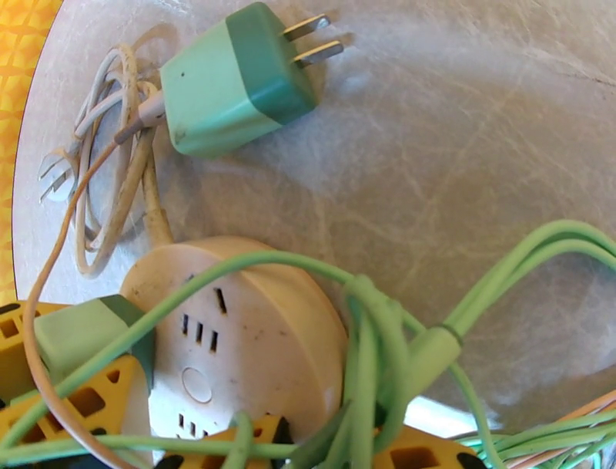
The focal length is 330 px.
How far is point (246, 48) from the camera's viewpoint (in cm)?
7.9

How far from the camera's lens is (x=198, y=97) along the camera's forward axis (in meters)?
0.09

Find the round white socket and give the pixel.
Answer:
(255, 339)

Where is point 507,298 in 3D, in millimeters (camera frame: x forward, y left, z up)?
(83, -56, -13)

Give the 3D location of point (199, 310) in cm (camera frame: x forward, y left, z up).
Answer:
(9.4, 3.6, -1.8)

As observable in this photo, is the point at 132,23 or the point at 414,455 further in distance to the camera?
the point at 132,23

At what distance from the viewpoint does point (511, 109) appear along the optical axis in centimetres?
7.4

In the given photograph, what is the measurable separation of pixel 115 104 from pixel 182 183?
8.9 centimetres

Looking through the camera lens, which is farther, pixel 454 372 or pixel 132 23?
pixel 132 23

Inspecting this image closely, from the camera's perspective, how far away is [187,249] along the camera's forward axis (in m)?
0.09

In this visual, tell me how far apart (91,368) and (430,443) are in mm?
92

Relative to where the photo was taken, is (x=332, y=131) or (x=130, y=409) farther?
(x=332, y=131)

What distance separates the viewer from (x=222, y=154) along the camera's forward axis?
107 mm

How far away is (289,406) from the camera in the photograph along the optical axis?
85 millimetres

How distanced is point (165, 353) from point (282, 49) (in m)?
0.11

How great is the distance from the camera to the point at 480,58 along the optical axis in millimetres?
75

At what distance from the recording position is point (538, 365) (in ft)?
0.26

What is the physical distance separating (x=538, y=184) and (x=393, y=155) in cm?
4.6

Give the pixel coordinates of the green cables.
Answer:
[369, 346]
